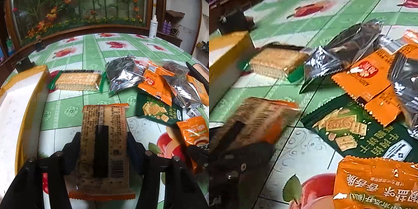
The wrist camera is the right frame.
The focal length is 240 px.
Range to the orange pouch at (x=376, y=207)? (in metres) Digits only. 0.10
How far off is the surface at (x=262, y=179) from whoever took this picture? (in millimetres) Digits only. 178
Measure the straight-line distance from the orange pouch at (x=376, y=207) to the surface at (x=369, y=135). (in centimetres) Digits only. 7
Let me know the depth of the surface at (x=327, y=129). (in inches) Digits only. 7
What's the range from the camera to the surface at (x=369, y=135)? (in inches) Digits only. 6
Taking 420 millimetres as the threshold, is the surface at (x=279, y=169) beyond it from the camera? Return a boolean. False
